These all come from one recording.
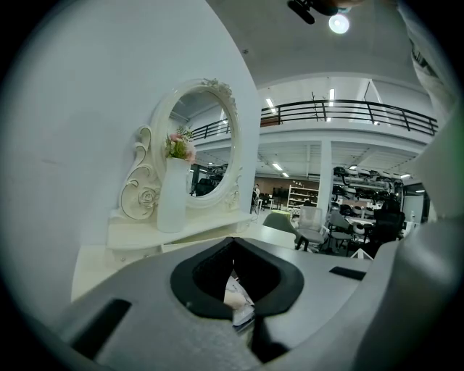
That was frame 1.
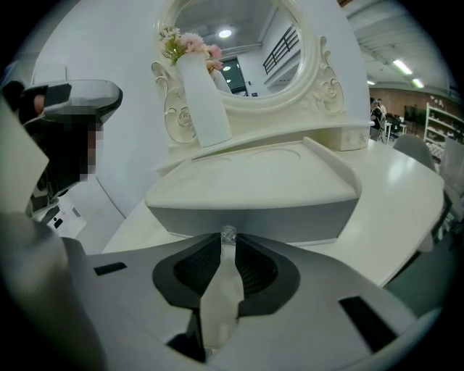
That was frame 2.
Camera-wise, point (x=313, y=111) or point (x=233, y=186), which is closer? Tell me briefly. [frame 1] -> Of point (x=233, y=186) and point (x=313, y=111), the one nearer the lens is point (x=233, y=186).
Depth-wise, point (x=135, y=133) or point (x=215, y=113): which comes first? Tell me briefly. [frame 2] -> Between point (x=215, y=113) and point (x=135, y=133), the nearer to the camera turns out to be point (x=215, y=113).
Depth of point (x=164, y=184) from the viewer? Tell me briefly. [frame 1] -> Point (x=164, y=184) sits 30.6 cm from the camera.
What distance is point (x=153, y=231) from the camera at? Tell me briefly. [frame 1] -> The depth of point (x=153, y=231) is 28.0 cm.
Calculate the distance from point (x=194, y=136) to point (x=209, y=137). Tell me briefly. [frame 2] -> Going straight from point (x=194, y=136) to point (x=209, y=137) covers 10.4 cm.
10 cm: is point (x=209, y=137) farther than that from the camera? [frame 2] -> Yes
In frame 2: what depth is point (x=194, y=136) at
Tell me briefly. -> Measured from the camera, point (x=194, y=136) is 32.8 cm away.
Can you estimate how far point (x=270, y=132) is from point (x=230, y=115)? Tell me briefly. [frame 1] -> Point (x=270, y=132) lies at a distance from point (x=230, y=115) of about 218.2 cm.
